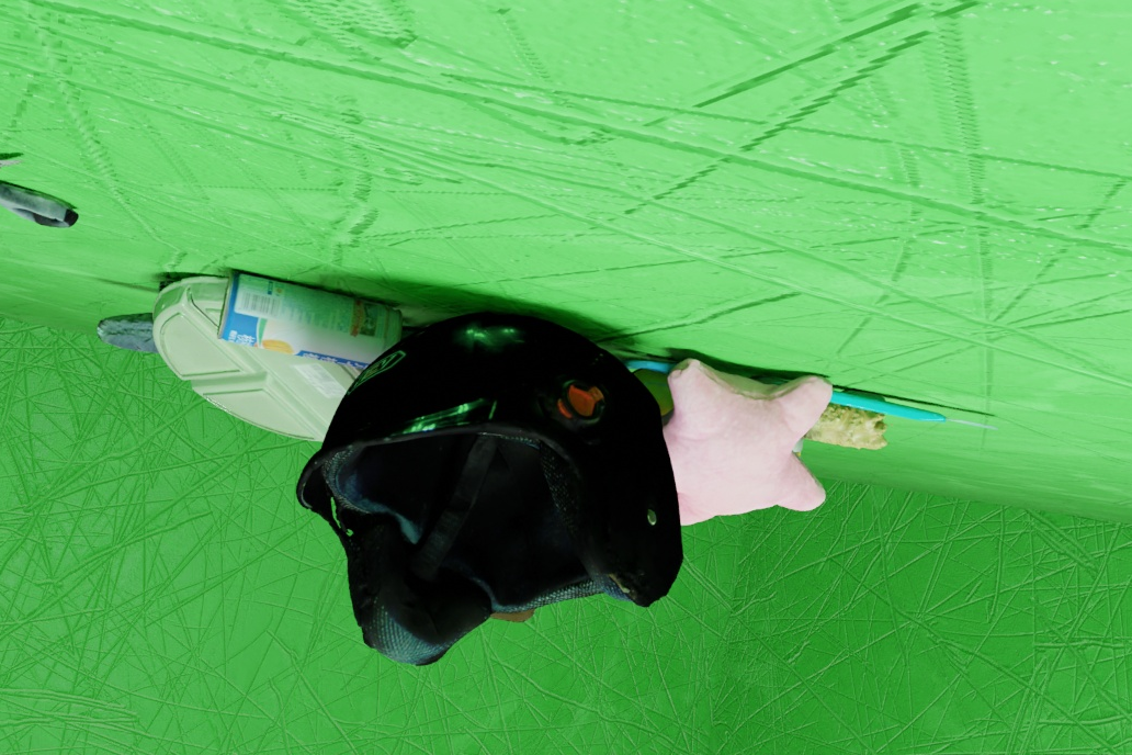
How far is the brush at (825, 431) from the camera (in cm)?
82.8
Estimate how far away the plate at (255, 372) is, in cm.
89.0
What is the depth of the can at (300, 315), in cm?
77.0
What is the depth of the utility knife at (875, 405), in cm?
77.7
